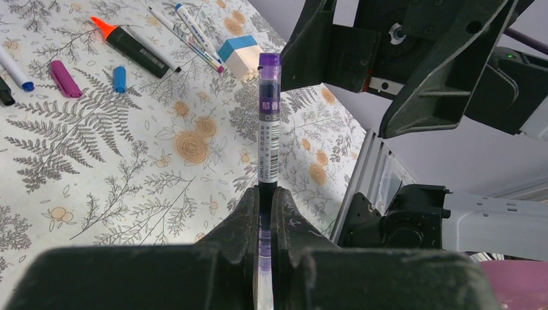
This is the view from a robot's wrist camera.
Which one is closer up, point (x=39, y=247) or point (x=115, y=32)? Reply in plain English.
Point (x=39, y=247), it seems.
Camera-to-point (x=143, y=205) range? Reply in plain English.
Maybe 11.6 inches.
In this picture, how far from the camera is point (x=49, y=165)? Reply in plain English.
10.3 inches.
Point (x=256, y=121) or point (x=199, y=190): which one is farther away from the camera? Reply in plain English.
That's point (x=256, y=121).
Depth of point (x=92, y=147) from the viewer? Reply in plain English.
Its depth is about 11.4 inches.
